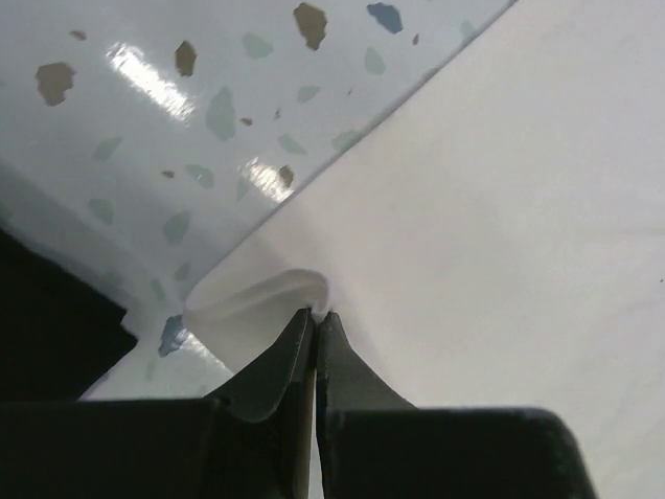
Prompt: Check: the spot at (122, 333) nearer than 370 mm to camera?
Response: Yes

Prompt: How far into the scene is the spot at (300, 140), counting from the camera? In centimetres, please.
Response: 19.5 cm

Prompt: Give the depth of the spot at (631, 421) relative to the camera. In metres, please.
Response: 0.322 m

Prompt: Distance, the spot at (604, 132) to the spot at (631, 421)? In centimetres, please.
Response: 23.5 cm

